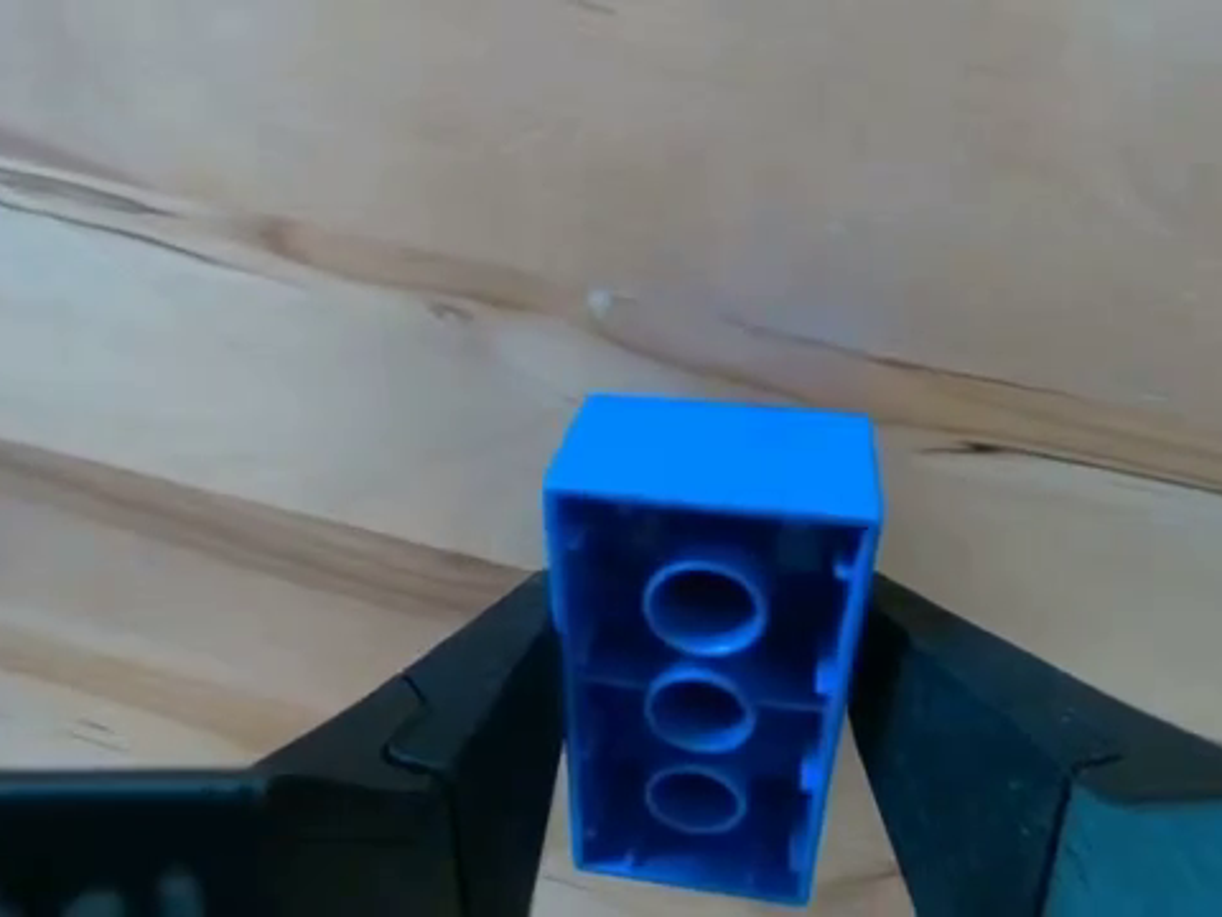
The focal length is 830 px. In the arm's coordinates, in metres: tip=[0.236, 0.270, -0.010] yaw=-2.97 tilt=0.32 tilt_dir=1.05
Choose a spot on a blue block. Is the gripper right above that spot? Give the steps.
Blue block: at (706, 645)
Where the gripper would land: (718, 599)
Error right in the image: about 0.000 m
Error up in the image: about 0.014 m (measured parallel to the ground, though from here the point appears below the landing spot)
Image right, in the arm's axes = (cos(yaw), sin(yaw)) = (cos(-2.97), sin(-2.97)) = (-0.985, -0.171)
Image up, in the arm's axes = (-sin(yaw), cos(yaw)) = (0.171, -0.985)
Move = error right * image right + error up * image up = 0.000 * (-0.985, -0.171) + 0.014 * (0.171, -0.985) = (0.002, -0.014) m
New position = tip + move = (0.236, 0.270) + (0.002, -0.014) = (0.238, 0.256) m
Length of the move = sqrt(0.002^2 + (-0.014)^2) = 0.014 m
Lined up (within 0.02 m)? 0.014 < 0.02, so yes
